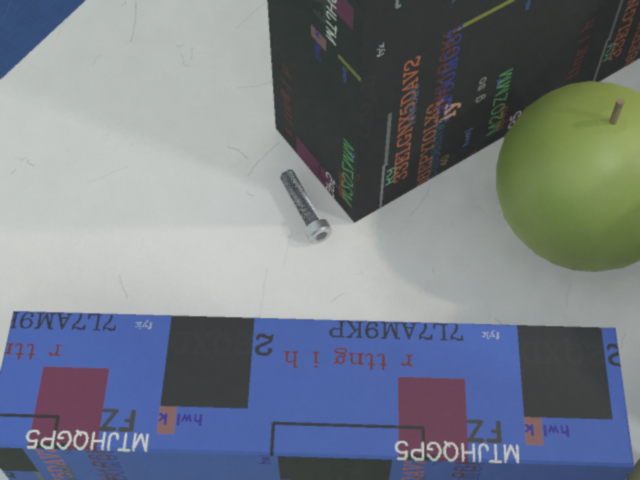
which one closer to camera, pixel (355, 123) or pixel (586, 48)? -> Pixel (355, 123).
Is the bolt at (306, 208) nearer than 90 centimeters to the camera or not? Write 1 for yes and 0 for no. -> 1
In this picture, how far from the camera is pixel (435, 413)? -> 29.7 centimeters.
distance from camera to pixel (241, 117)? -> 40.4 centimeters.
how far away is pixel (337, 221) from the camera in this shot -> 37.8 centimeters.
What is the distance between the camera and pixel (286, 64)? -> 35.6 centimeters.
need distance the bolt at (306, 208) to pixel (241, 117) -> 5.5 centimeters.
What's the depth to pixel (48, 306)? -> 36.0 centimeters.
